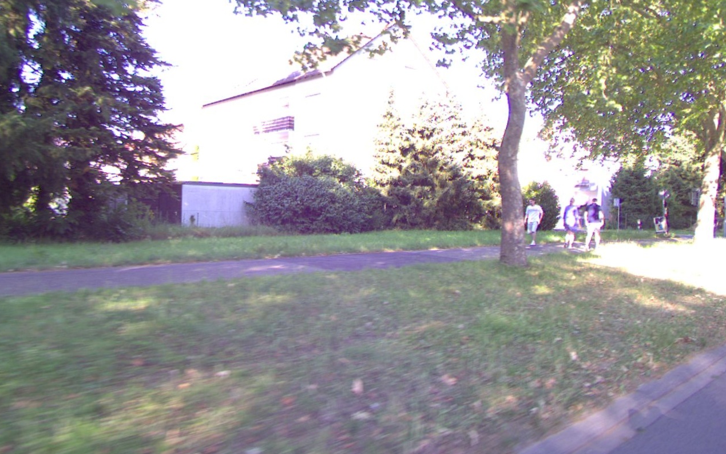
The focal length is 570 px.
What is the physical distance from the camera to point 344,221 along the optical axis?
2815 centimetres

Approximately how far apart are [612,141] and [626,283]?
88.3ft

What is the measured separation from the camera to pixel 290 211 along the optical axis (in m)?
26.8

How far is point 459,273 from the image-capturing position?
10.8 m

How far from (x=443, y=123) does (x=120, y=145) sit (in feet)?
78.4

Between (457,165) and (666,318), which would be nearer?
(666,318)

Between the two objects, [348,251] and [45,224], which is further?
[45,224]

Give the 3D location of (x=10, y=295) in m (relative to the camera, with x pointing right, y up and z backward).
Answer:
(-4.27, -0.80, -6.42)

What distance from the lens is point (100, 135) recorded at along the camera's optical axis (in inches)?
692

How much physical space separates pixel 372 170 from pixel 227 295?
27.7 m

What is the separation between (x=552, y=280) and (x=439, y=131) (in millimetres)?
27686

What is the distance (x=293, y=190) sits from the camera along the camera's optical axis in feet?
89.5

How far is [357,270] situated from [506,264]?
11.6 feet

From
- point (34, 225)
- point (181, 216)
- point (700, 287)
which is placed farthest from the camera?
point (181, 216)

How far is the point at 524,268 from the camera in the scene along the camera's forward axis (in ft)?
38.7

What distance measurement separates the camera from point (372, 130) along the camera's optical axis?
35.4 meters

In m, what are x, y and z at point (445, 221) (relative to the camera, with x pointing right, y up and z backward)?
(5.15, 0.38, -37.04)

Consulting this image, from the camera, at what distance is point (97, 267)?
9.84 meters

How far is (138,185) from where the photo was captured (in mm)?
20123

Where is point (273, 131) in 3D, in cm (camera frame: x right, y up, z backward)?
(-681, 696, -4242)

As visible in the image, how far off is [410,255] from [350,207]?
14422 millimetres

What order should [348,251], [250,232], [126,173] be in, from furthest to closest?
[250,232] → [126,173] → [348,251]

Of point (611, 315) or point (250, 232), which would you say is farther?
point (250, 232)
